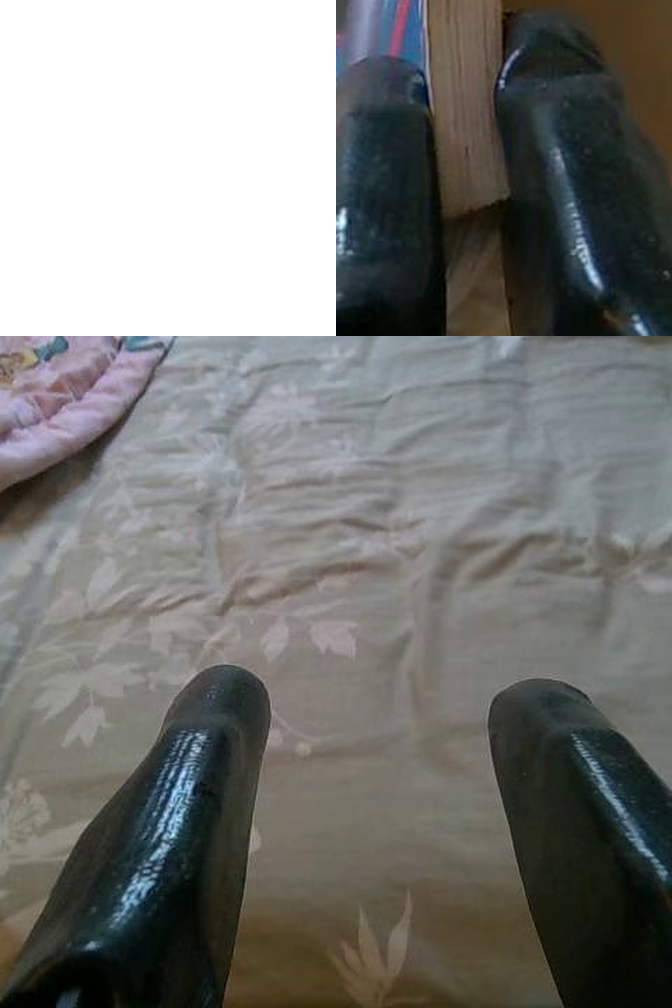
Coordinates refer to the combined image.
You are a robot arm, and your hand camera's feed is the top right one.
How much distance separates the camera from point x=579, y=113 (cm)? Round it. -> 7
Roughly how much farther back than point x=553, y=66 is point x=340, y=30 (cm)? Round it. -> 5
I need to know: is point x=466, y=147 over 13 cm from the camera? -> nope
depth from camera for point x=509, y=69
[cm] Round it. -> 8
distance point x=340, y=30 and point x=390, y=126
[cm] Round it. -> 7
camera to point x=572, y=143 distance pls
[cm] Round it. -> 7
Camera distance of point x=390, y=126 (cm)? Round it. -> 7
